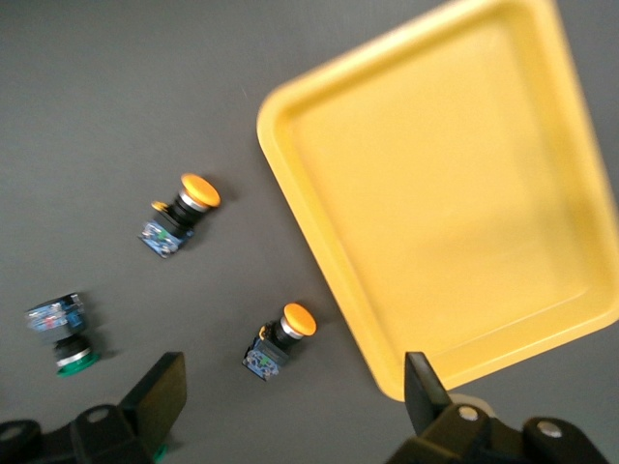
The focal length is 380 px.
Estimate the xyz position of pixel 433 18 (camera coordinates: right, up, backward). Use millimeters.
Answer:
(100, 176, -305)

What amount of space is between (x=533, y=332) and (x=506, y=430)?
32.4 centimetres

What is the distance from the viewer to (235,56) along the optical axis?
340 millimetres

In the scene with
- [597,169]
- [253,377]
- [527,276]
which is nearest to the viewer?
[597,169]

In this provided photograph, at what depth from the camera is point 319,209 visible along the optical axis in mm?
364

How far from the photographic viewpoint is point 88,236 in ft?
1.250

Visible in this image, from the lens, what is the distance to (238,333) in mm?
404

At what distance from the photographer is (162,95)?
0.349 m

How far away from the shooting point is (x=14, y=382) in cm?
42.0

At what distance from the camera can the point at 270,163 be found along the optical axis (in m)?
0.329

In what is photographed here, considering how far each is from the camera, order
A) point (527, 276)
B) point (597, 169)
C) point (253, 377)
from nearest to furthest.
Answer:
point (597, 169) < point (527, 276) < point (253, 377)

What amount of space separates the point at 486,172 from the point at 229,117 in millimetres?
251

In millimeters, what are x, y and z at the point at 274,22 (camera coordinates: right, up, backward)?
(-34, 189, -333)

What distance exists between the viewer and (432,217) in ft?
1.209

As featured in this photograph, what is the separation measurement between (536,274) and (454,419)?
0.337 metres

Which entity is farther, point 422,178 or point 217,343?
point 217,343

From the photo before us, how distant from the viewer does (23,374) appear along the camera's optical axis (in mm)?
418

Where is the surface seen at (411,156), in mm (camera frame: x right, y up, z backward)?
(94, 74, -355)

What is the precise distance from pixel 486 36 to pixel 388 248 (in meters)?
0.213

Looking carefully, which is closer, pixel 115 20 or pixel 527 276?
pixel 115 20

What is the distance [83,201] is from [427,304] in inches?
14.42

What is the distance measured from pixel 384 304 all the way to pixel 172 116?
0.281 meters

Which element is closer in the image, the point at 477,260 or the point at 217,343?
the point at 477,260
